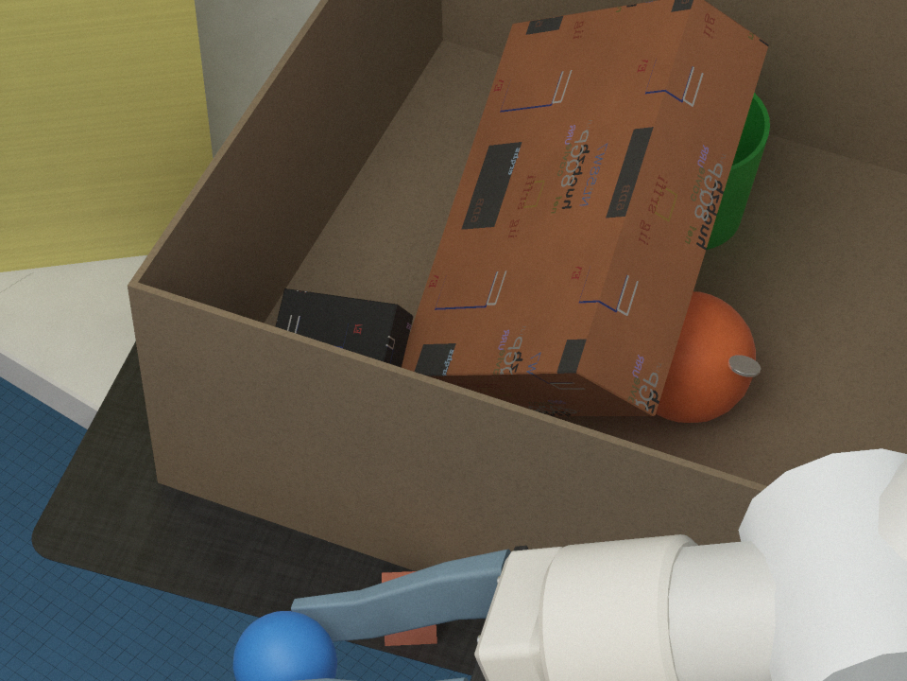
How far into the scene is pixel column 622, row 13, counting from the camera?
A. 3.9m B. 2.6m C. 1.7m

C. 1.7m

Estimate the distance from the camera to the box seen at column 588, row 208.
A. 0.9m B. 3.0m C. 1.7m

C. 1.7m

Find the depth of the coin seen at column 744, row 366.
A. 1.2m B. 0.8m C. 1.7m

C. 1.7m

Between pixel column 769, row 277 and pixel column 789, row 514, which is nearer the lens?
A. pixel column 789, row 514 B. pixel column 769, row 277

A. pixel column 789, row 514

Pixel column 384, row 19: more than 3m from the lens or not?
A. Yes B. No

B. No

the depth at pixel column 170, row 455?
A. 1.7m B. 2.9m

A. 1.7m

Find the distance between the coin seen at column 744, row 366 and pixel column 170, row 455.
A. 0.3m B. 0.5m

A. 0.3m

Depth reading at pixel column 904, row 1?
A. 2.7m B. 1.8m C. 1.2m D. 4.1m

B. 1.8m

